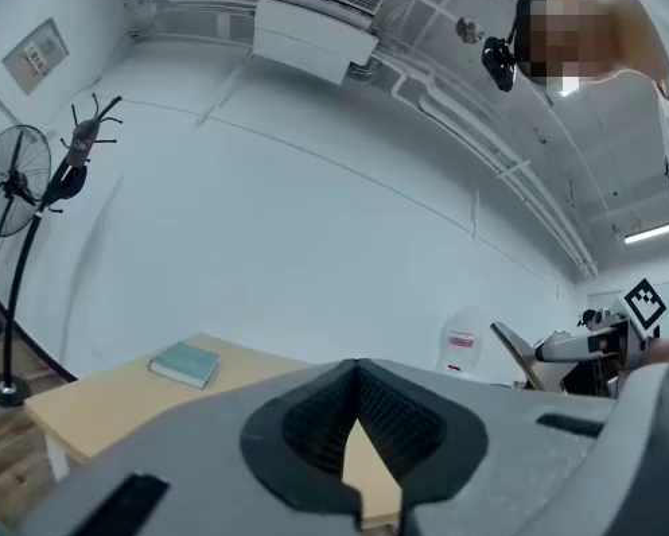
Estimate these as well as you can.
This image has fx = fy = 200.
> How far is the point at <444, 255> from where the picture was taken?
5.3 feet
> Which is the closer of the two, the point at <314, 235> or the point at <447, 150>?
The point at <314, 235>
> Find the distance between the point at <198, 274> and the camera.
3.7 feet
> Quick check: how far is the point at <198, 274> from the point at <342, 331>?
3.2 feet
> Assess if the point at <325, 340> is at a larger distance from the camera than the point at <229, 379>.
Yes
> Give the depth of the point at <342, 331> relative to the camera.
4.2 feet
